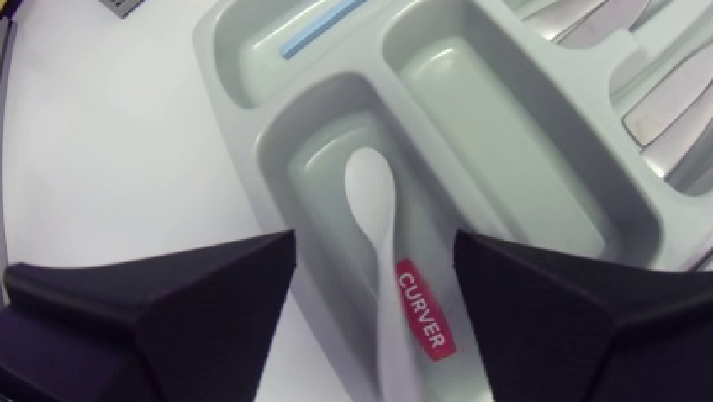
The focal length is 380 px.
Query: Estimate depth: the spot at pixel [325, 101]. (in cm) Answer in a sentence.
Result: The distance from the camera to the spot at pixel [325, 101] is 15.3 centimetres.
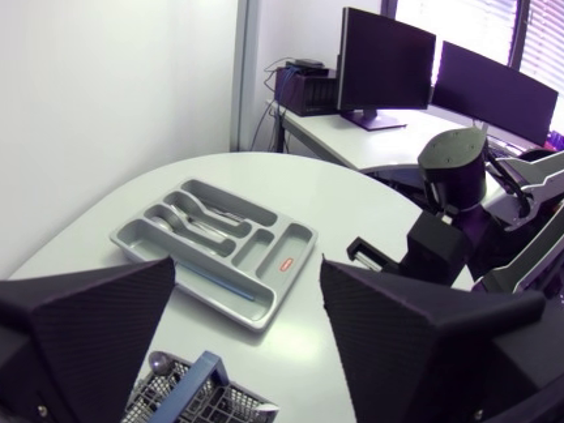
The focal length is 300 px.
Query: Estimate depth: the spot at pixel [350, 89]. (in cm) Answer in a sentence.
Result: The distance from the camera to the spot at pixel [350, 89] is 116.2 centimetres.
